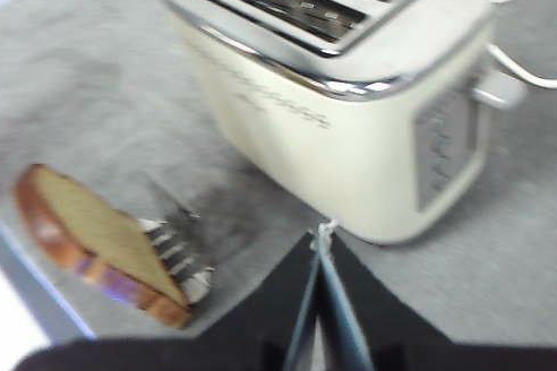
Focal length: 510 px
> Told to pick the object farther left in the photo, which should the robot choose: the bread at (87, 236) or the toaster at (349, 75)?
the bread
> Camera's view: is rightward or leftward the way to push the toaster at (349, 75) so it ends up touching the bread at (87, 236)?
leftward
